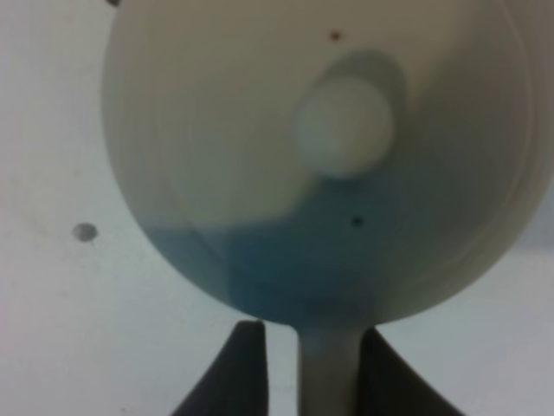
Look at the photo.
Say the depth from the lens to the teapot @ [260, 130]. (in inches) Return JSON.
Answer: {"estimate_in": 5.9}
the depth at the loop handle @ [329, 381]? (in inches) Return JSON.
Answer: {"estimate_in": 4.2}
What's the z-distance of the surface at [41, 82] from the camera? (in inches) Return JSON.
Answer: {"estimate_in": 5.9}
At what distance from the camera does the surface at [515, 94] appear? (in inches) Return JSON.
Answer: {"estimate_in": 5.7}
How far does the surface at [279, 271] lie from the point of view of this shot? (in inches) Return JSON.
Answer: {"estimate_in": 6.3}
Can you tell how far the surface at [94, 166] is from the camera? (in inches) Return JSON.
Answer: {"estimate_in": 6.2}
